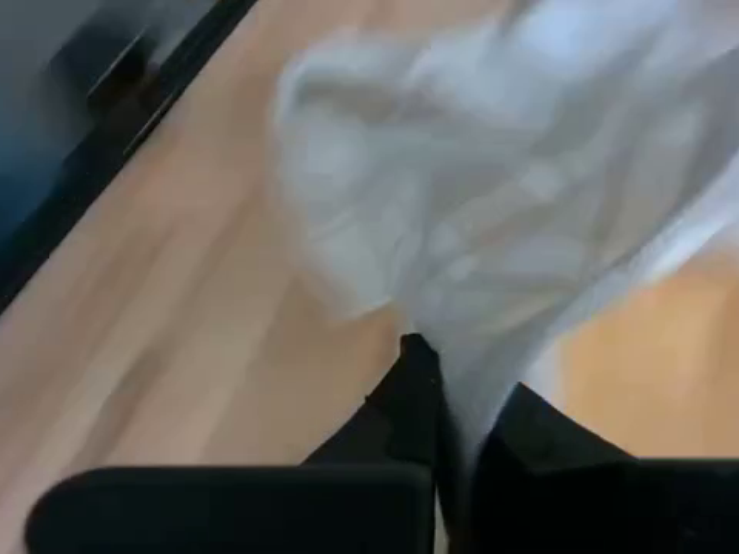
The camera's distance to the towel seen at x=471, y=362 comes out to 0.09 m.
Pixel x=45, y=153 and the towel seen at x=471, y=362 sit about 0.27 m from each other.
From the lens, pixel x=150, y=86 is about 0.27 m away.
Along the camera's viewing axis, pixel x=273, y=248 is 0.27 m out.
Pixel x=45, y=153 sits 0.27 m from the camera.
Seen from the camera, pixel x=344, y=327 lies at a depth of 0.26 m.
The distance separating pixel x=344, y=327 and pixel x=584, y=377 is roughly 0.12 m.
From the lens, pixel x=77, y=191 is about 0.27 m away.
